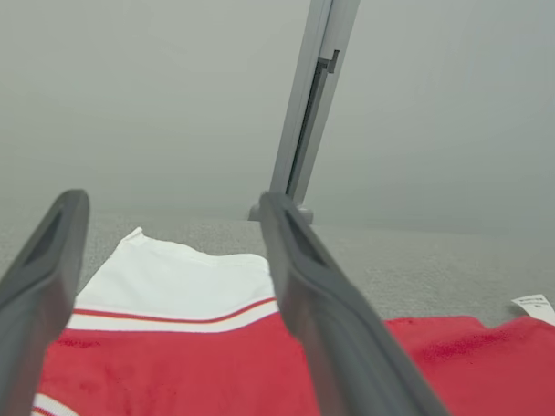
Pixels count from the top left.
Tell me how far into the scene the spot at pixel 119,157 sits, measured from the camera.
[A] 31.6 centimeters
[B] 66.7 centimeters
B
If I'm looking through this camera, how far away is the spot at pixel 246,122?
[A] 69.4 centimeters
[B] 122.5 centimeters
A
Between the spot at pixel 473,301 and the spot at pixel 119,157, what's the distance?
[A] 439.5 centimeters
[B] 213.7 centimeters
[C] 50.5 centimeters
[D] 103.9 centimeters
C
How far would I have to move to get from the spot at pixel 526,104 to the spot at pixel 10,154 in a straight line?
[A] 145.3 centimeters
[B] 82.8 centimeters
B
